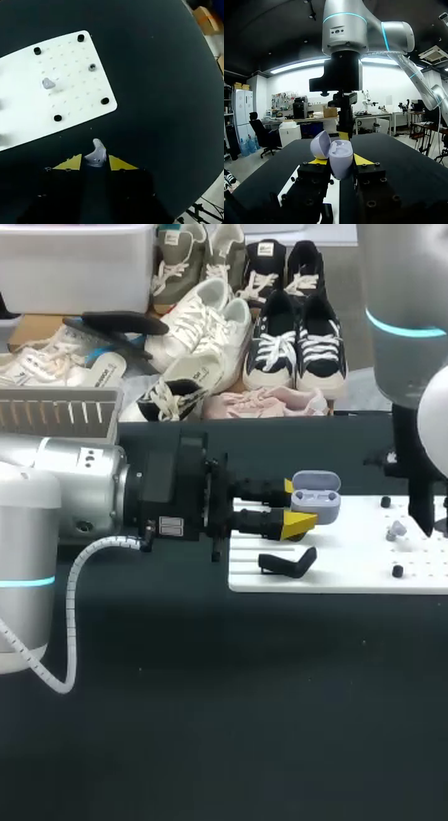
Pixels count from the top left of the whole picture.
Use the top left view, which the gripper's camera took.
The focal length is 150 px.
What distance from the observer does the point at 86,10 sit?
0.249 meters

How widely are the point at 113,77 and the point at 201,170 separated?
33.7cm

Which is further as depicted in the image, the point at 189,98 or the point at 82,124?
the point at 189,98

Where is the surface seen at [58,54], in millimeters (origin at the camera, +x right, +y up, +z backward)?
(-90, 98, -222)

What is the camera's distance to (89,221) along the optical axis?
0.232 metres

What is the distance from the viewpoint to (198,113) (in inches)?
12.50

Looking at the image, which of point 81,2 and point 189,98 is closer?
point 81,2

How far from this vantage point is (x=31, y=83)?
0.207 metres

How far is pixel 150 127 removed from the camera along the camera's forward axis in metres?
0.273

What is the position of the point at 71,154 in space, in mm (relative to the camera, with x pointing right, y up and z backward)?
(-66, -72, -229)

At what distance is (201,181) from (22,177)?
1.440 ft

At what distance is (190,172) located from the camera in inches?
12.11

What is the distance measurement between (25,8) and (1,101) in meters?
0.207

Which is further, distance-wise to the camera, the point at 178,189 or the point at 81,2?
the point at 178,189

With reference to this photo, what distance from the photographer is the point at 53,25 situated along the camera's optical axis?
0.747 ft

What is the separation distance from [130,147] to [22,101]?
7.96 inches

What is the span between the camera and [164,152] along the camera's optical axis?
282 millimetres
